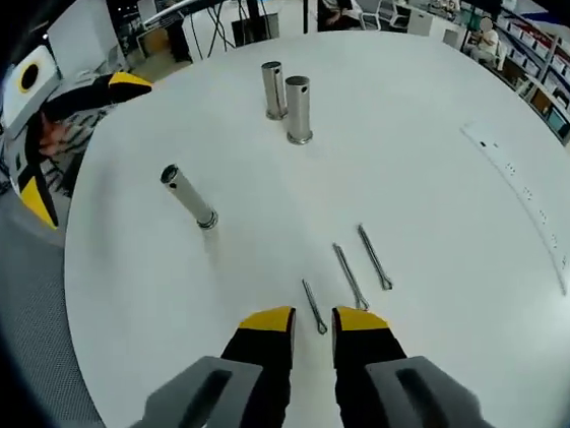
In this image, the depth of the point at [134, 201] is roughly 20.3 cm.
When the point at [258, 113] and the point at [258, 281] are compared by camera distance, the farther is the point at [258, 113].
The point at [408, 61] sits 31.6 cm from the camera.
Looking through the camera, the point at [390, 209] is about 16.8 cm away.
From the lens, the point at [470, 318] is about 11.3 cm away.
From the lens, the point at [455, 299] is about 12.5 cm away.
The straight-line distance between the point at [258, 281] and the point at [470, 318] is 18.5 cm.
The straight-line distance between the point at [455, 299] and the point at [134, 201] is 33.3 cm.
